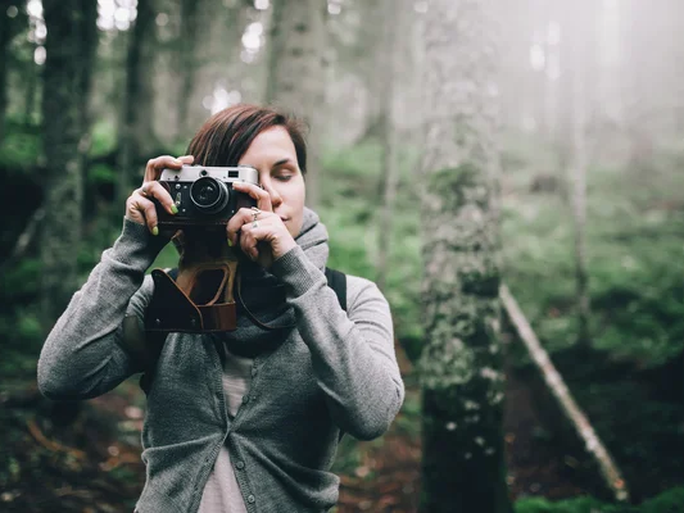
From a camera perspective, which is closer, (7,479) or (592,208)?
(7,479)

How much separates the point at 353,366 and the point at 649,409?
608cm

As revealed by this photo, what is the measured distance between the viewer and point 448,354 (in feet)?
9.49

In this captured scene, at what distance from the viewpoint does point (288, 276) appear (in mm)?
1492

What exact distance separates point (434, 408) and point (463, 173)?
1.47 m

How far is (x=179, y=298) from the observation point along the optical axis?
4.90 feet

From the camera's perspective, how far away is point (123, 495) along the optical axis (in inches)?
172

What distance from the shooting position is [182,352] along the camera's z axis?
166cm

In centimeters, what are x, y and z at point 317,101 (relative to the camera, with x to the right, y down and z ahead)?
(-26, -162, 494)

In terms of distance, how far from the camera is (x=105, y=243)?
8.58m

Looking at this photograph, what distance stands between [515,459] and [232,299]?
5.48 m

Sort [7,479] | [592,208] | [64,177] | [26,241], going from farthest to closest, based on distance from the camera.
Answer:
[592,208] > [26,241] > [64,177] > [7,479]

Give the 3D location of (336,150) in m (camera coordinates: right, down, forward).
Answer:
(-0.20, -3.85, 17.14)

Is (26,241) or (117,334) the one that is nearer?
(117,334)

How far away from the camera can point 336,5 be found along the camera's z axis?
992 cm

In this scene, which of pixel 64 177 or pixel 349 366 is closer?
pixel 349 366

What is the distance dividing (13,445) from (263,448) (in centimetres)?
424

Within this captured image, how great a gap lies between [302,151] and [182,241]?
61 centimetres

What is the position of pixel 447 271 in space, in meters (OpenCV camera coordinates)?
(0.65, 0.09, 2.95)

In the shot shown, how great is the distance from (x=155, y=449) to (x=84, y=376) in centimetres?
34

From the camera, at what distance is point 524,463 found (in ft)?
18.9

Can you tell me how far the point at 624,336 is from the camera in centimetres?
781

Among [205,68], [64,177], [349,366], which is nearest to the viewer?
[349,366]
